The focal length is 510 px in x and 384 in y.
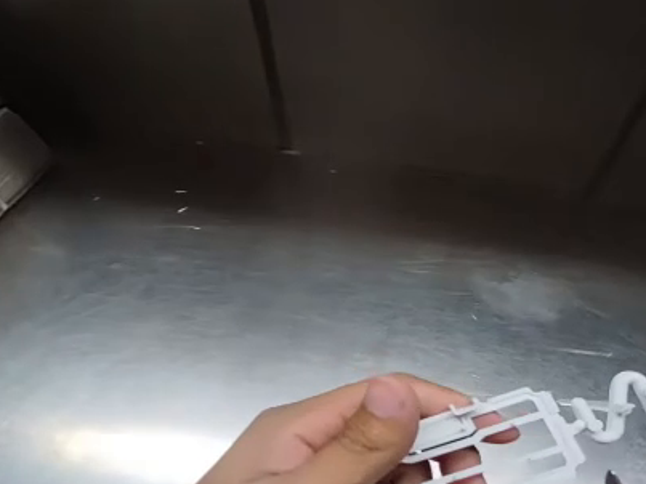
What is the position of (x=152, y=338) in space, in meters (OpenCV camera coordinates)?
(-0.108, 0.082, 0.335)

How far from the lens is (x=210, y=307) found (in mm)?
354

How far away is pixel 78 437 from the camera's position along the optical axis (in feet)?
0.92

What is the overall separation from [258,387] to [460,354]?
131mm

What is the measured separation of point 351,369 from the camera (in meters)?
0.30

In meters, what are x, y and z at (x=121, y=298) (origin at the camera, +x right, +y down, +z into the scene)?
(-0.133, 0.052, 0.365)

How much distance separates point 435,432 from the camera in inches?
6.14

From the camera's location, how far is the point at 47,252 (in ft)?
1.33

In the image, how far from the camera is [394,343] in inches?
12.59

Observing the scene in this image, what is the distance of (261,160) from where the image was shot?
0.48 metres

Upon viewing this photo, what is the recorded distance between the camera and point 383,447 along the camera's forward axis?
0.13 meters

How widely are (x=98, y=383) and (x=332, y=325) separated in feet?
0.49

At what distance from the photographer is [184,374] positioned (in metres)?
0.31

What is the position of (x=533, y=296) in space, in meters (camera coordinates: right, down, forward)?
(0.149, 0.048, 0.350)

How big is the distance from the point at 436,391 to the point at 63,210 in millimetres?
372
